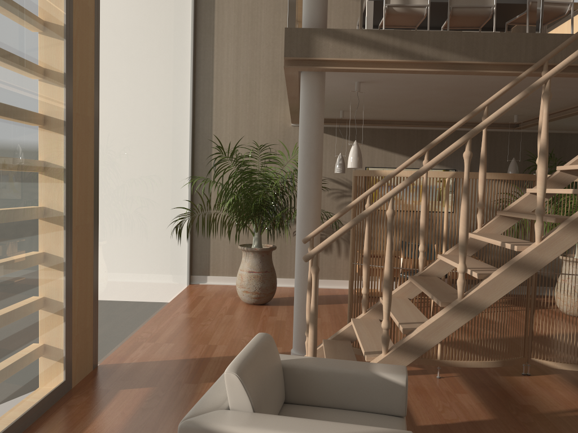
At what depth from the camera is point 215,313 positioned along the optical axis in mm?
5792

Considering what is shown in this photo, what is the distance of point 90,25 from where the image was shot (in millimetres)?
3712

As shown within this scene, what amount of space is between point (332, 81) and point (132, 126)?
6.34 feet

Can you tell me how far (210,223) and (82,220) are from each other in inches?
98.3

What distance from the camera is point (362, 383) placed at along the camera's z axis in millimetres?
2488

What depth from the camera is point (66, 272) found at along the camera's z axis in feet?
11.3

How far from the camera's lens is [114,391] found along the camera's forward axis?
3.55 m

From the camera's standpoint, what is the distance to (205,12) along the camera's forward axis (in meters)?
7.24

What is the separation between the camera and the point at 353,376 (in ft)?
8.20

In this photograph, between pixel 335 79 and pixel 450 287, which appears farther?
pixel 335 79

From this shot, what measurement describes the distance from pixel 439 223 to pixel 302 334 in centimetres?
397

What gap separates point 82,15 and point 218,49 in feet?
12.6

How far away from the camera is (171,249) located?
20.8 feet

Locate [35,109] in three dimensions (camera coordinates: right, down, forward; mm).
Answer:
(-1512, -637, 2983)

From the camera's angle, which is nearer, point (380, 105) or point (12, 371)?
point (12, 371)

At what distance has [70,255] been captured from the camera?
11.5 feet

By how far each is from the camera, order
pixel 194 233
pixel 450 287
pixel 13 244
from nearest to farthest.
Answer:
pixel 13 244, pixel 450 287, pixel 194 233

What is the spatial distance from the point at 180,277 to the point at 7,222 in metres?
4.20

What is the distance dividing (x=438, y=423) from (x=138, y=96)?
3863mm

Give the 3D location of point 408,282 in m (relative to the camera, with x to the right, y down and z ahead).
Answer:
(0.90, 0.50, 3.77)

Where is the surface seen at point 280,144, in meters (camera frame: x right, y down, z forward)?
(-0.12, -1.06, 7.32)

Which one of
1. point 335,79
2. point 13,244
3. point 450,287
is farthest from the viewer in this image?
point 335,79
